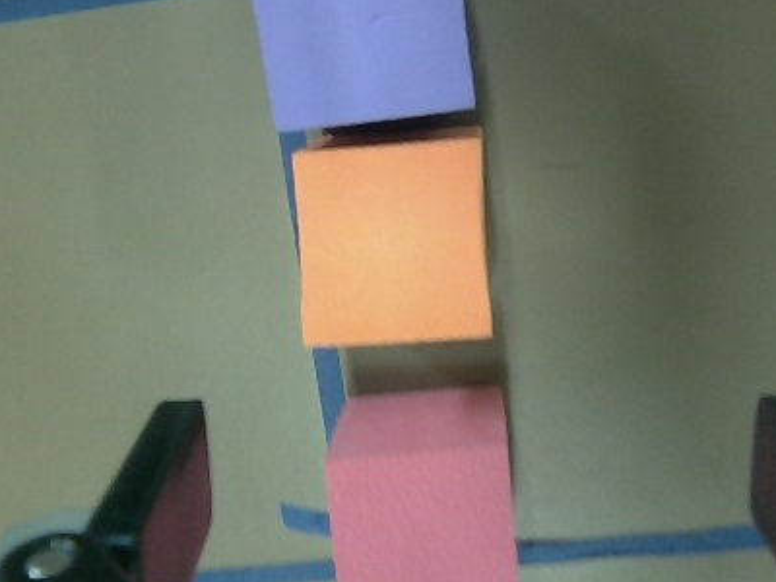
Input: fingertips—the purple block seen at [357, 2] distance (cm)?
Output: Approx. 14.4 cm
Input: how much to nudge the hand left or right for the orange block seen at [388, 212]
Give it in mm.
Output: Left 22 mm
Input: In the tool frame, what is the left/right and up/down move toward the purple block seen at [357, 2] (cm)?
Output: Left 3.1 cm and up 7.1 cm
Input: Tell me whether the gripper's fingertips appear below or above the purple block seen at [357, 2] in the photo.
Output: Below
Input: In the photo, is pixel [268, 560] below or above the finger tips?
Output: Below
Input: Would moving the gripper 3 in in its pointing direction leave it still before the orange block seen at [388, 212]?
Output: Yes
